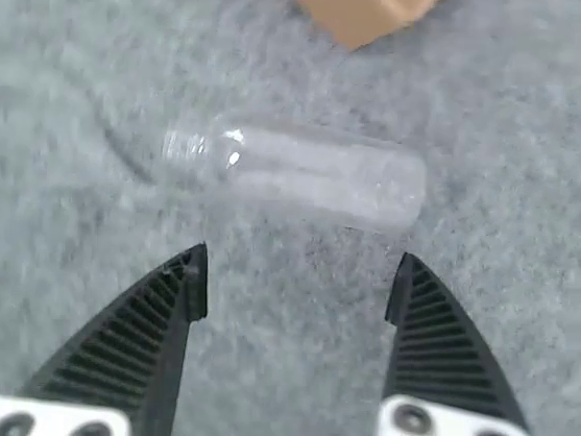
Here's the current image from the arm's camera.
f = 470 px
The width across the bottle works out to 4.4 centimeters.
